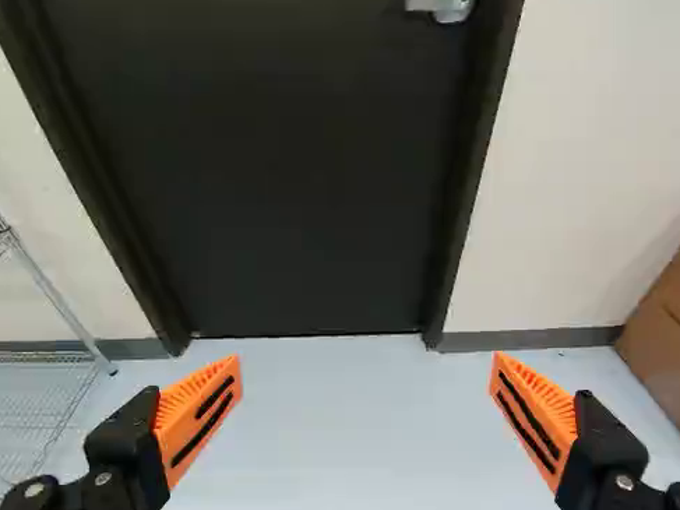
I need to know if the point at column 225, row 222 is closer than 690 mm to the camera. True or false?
false

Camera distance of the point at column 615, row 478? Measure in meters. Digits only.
0.093

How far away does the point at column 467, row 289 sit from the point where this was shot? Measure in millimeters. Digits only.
1046

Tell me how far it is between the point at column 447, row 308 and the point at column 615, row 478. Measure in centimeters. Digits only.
101.7

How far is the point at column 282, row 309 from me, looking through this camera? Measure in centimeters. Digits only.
121.8

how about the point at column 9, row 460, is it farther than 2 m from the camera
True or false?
false

